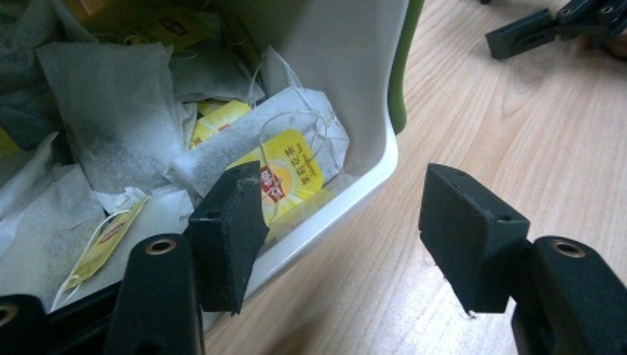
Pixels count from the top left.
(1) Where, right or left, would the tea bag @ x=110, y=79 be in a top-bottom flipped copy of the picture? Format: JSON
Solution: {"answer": "left"}
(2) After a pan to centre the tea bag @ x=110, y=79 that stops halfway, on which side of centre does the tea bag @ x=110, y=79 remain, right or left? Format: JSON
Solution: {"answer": "left"}
